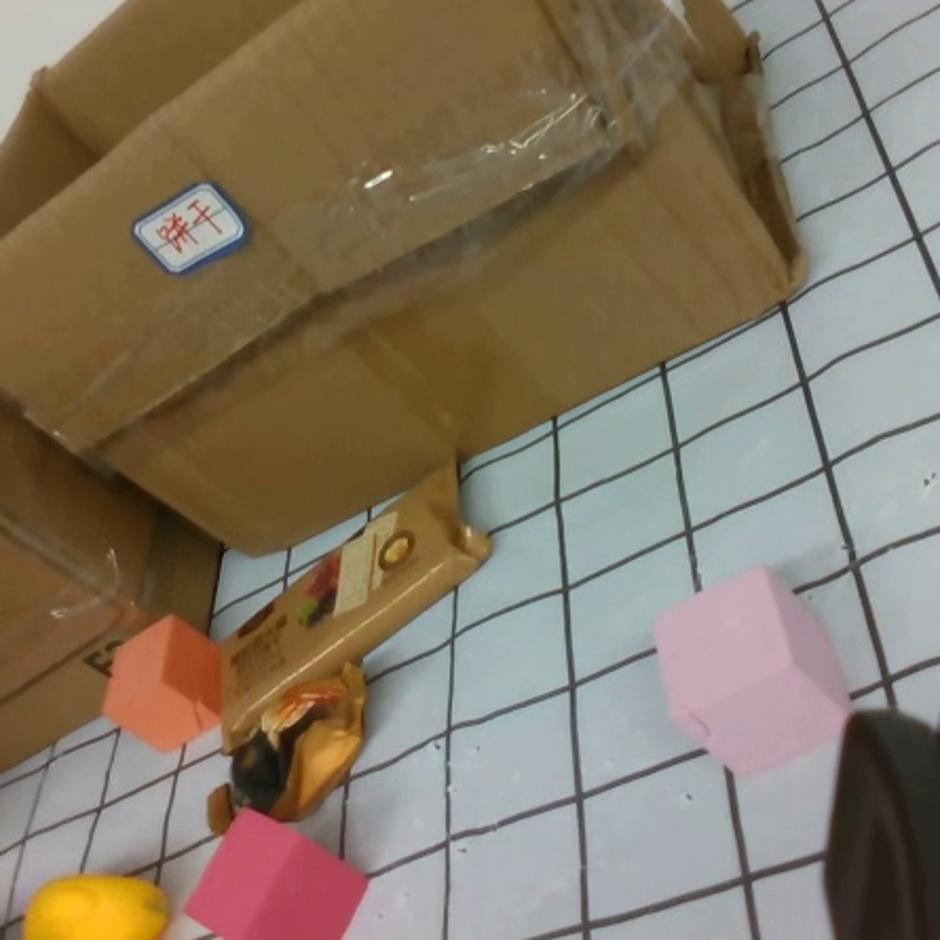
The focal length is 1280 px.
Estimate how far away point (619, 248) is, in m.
0.432
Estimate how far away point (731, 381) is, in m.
0.450
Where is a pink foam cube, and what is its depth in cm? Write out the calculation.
Location: (748, 668)
Edges: (712, 589), (788, 761)
Apparent span = √((788 − 712)² + (761 − 589)²) = 188 px
Actual span ≈ 5.0 cm
Depth = focal length × actual span ÷ apparent span = 1280 × 5.0 ÷ 188 = 34.0 cm
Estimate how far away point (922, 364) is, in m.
0.401
